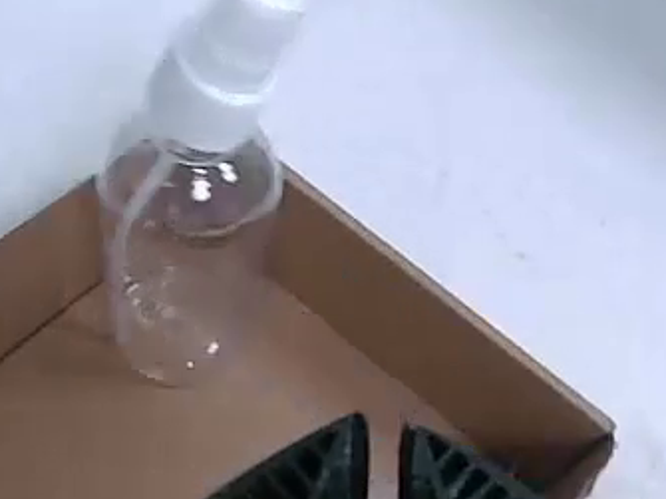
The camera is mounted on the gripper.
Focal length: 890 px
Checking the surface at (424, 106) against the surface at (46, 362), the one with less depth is the surface at (46, 362).
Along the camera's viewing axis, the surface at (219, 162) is 209 millimetres out.
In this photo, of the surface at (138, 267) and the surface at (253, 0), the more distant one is the surface at (138, 267).
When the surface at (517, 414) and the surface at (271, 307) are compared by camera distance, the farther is the surface at (271, 307).
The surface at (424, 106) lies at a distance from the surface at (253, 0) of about 206 millimetres.
